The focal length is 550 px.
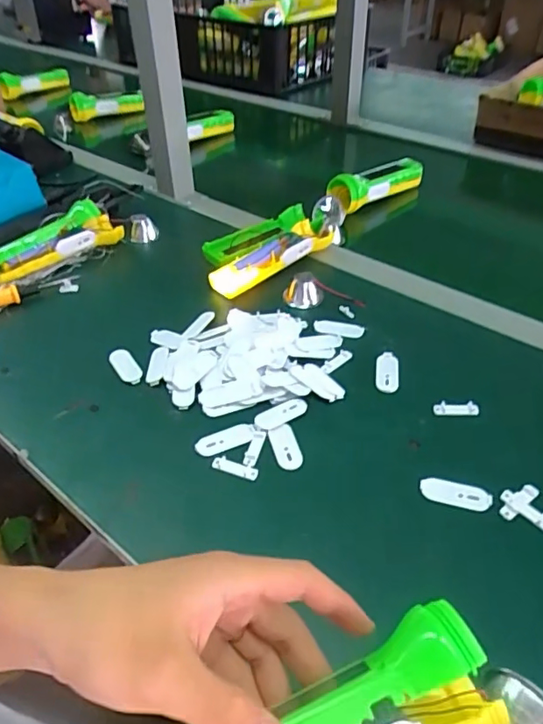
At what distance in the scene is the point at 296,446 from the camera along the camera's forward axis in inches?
17.57

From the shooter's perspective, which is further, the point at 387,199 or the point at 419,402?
the point at 387,199

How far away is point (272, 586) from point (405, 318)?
0.385 m

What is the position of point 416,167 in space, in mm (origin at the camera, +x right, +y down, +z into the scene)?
(225, -301, 845)

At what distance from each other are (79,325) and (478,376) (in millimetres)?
411

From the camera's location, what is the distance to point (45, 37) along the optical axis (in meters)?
1.797

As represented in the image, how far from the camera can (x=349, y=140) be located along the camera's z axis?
1129mm

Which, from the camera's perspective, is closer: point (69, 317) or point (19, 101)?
point (69, 317)

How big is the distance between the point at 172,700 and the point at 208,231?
0.630m

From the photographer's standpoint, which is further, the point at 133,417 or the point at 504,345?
the point at 504,345

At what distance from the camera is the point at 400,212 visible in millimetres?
869

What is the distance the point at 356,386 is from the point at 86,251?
388mm

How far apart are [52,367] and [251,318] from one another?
0.669 feet

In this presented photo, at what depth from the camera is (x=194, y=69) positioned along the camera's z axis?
1345 millimetres

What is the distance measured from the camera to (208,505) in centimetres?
40.9

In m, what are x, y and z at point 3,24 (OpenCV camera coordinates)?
(-0.996, -1.253, 2.023)

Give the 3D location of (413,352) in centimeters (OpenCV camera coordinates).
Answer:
(13.9, -0.9, 53.2)

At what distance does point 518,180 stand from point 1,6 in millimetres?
2139

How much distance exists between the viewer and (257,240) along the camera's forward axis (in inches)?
26.91

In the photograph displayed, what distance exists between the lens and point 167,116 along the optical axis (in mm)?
755

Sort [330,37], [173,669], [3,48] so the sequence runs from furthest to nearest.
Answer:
[3,48]
[330,37]
[173,669]

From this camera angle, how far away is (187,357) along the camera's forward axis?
518mm

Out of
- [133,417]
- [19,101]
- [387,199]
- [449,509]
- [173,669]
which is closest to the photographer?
[173,669]
